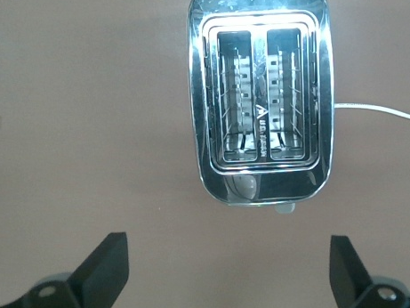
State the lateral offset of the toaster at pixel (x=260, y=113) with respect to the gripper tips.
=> Right: 0.7 in
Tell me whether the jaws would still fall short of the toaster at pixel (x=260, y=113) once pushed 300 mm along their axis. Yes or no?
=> No
